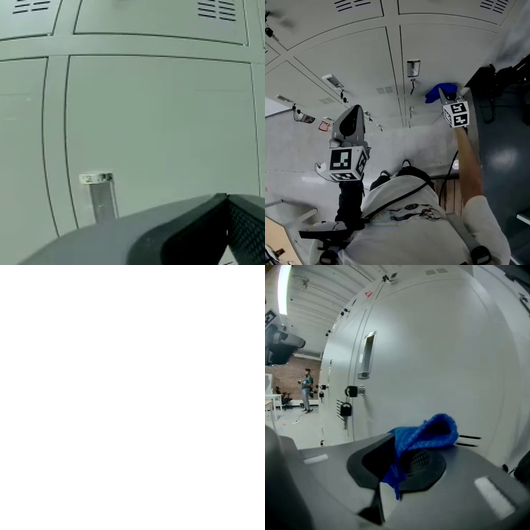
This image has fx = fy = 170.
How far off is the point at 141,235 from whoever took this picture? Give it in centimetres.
about 7.7 cm
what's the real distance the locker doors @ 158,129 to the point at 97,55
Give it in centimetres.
about 12.5 cm
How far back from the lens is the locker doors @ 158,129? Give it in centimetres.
about 22.6 cm
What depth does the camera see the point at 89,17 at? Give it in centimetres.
about 23.5 cm
